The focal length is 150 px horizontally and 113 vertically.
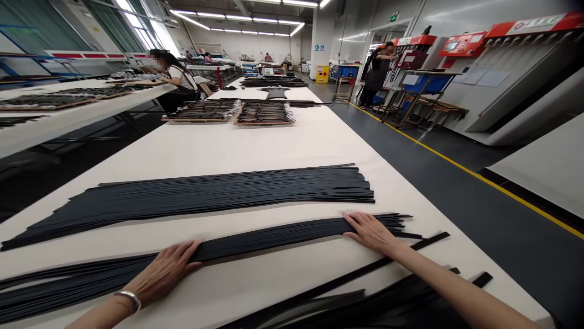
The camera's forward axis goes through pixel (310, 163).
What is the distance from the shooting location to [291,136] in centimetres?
86.4

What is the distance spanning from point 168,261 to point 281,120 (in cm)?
99.8

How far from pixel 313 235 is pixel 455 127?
3.64 m

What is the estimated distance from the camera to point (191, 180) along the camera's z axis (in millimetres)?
494

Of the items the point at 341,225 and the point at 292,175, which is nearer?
the point at 341,225

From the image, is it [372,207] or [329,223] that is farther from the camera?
[372,207]

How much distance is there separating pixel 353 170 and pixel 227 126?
85.7cm

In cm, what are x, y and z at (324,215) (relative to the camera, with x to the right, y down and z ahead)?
(4.2, 21.1, 45.1)

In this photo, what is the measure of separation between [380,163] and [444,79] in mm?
2817

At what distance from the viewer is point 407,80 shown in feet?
7.17

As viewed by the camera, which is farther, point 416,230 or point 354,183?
point 354,183

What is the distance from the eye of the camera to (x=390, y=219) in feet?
1.49

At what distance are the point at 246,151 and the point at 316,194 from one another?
406mm

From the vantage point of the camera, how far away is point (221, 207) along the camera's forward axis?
0.48 m

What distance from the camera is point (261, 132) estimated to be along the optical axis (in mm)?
890

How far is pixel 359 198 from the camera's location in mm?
512

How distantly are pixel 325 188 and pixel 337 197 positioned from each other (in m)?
0.06

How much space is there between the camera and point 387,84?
3.17m

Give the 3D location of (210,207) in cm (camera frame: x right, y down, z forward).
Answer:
(-32.4, 18.8, 47.4)

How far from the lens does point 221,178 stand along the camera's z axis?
0.52 m

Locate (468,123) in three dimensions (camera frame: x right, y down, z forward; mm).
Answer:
(2662, -912, 2475)
